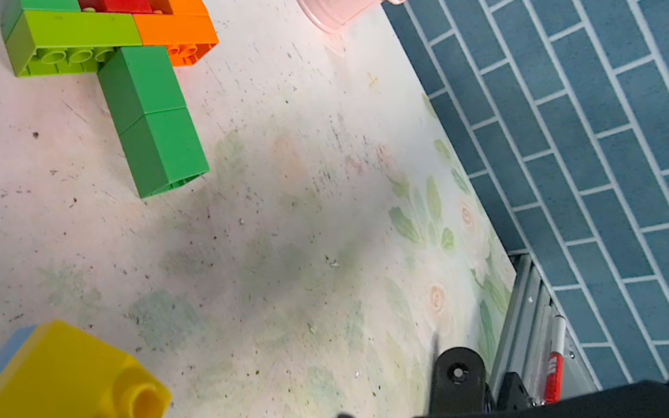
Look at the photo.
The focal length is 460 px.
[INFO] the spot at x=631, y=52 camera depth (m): 0.597
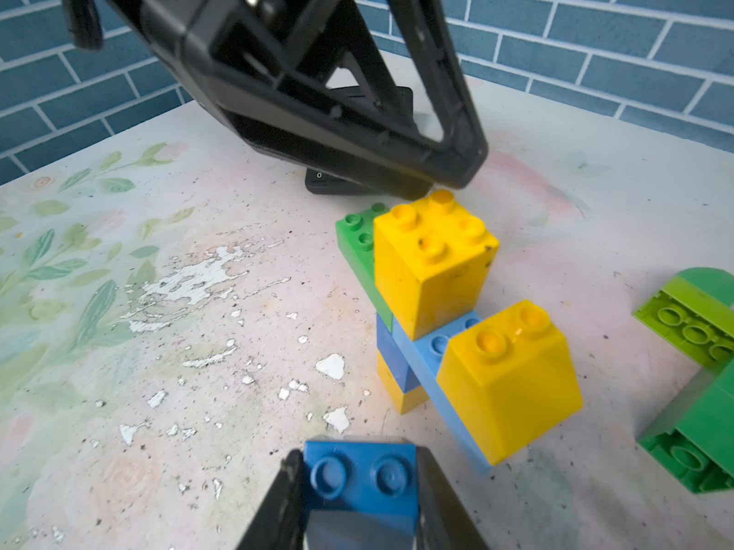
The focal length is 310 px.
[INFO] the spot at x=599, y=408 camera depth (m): 0.207
